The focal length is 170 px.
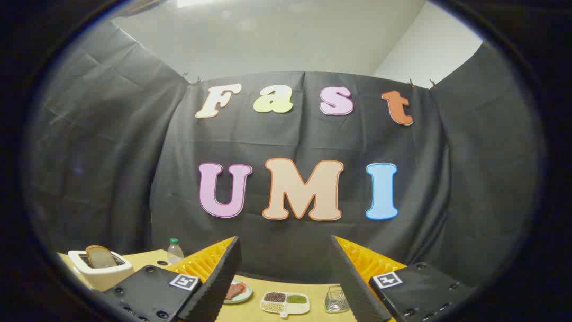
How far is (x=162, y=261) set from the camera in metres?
0.518

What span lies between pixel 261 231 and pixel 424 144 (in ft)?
3.210

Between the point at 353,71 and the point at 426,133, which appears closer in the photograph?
the point at 426,133

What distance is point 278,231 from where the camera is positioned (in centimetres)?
70.1

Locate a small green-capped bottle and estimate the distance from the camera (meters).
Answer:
(174,250), 0.426 meters

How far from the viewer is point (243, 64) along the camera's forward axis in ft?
5.749

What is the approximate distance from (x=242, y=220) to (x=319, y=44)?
6.680 ft

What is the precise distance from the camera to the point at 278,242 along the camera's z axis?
0.685 m

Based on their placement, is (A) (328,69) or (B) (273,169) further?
(A) (328,69)

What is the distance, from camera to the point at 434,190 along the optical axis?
2.056 feet

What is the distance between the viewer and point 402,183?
2.243 ft

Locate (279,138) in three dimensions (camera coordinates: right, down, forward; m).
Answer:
(-0.034, -0.127, 0.848)

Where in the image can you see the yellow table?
(252, 320)

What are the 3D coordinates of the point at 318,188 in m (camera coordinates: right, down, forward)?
(0.142, 0.135, 0.735)

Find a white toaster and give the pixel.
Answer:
[102,273]

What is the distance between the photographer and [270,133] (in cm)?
86.4

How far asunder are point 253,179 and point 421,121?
1.010 metres

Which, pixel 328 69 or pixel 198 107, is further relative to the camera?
pixel 328 69

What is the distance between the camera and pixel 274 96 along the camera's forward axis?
0.961m

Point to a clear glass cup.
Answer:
(336, 298)

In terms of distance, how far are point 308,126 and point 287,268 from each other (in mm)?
788
